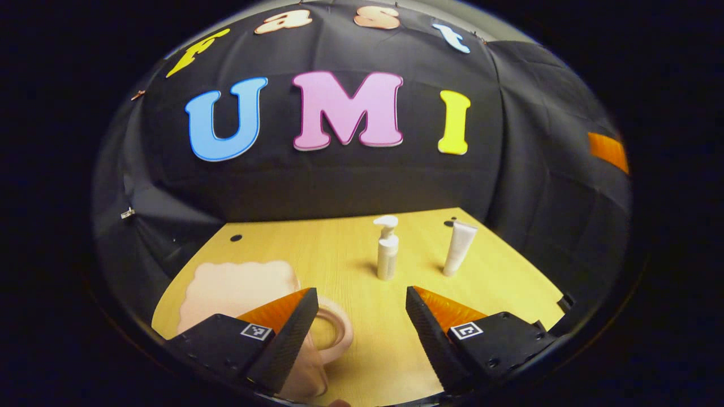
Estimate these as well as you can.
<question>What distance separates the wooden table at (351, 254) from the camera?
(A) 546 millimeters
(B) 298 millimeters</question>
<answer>A</answer>
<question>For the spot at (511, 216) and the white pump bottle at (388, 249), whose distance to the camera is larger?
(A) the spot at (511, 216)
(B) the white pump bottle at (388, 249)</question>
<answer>A</answer>
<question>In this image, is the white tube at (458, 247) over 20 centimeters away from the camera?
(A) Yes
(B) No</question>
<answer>A</answer>
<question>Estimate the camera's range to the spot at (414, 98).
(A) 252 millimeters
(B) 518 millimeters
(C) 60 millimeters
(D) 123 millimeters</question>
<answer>B</answer>
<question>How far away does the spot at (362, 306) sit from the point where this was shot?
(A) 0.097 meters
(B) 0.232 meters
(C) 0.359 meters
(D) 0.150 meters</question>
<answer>C</answer>
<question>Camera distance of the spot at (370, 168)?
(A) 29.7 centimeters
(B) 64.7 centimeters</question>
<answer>B</answer>
